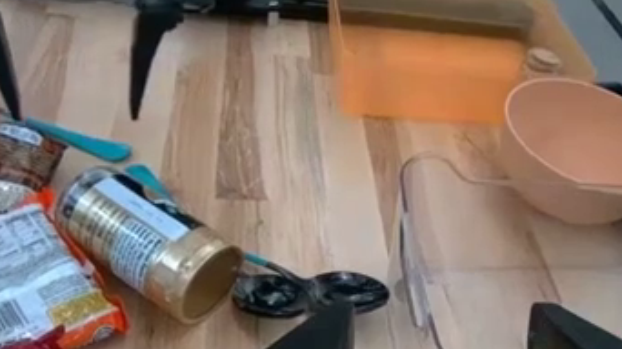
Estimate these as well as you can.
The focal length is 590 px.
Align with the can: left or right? left
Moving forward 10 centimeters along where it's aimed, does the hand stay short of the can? yes
